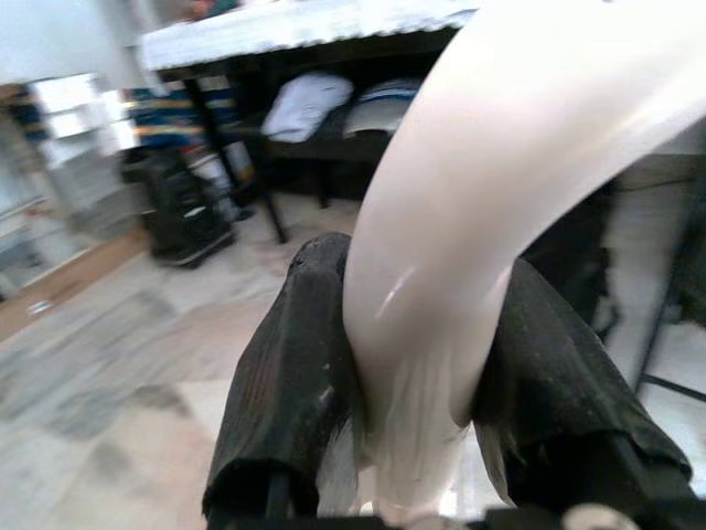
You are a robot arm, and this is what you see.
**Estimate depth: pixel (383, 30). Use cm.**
99.1

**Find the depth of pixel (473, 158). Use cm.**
7.1

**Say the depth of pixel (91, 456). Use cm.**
102.0

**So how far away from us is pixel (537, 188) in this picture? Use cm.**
7.0

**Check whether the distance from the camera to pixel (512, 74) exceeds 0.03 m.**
Yes

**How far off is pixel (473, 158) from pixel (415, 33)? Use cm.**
101.5

